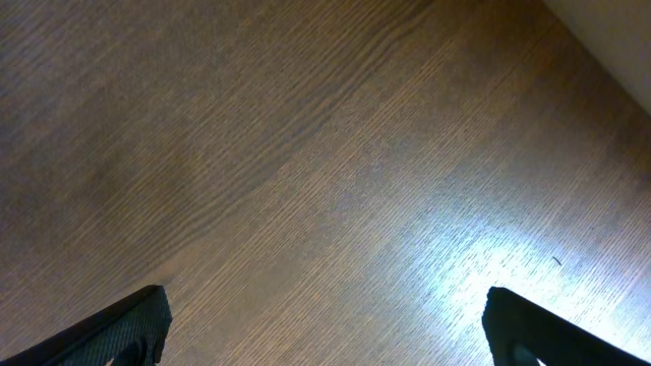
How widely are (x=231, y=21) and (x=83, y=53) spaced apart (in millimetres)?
108

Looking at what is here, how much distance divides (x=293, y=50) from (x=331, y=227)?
0.458 feet

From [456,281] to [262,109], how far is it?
202mm

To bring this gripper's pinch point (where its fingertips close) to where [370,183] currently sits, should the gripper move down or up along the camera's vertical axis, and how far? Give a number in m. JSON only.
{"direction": "up", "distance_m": 0.034}

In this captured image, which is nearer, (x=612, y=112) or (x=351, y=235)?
(x=351, y=235)

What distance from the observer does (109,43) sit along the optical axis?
0.786 ft

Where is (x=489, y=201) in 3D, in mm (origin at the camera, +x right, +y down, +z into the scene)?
(136, 16, 268)

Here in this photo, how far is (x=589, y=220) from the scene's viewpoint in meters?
0.28

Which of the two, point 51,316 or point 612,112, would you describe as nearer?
point 51,316

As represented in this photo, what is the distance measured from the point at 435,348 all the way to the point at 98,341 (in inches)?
9.95

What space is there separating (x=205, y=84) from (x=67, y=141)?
10.5 cm

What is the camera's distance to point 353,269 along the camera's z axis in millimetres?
252

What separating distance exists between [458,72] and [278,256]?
207 mm

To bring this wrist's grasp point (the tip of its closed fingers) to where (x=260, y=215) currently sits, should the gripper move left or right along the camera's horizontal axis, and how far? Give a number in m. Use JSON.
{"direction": "left", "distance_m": 0.046}

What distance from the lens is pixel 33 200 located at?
228mm

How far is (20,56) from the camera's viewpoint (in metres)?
0.23

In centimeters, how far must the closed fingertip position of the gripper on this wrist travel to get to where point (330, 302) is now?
16.4

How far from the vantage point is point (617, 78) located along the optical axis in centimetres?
28.7

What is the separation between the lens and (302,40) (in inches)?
10.09

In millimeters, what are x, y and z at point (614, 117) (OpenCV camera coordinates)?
(256, -56, 286)

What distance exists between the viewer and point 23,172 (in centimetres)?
22.9

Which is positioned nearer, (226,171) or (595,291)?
(226,171)

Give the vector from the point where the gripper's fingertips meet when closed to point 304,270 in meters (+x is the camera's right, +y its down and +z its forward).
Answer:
(-0.013, 0.032, 0.153)

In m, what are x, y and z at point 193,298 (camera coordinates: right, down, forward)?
(-0.093, 0.085, 0.238)

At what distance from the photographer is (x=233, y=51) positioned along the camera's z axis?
25.0cm
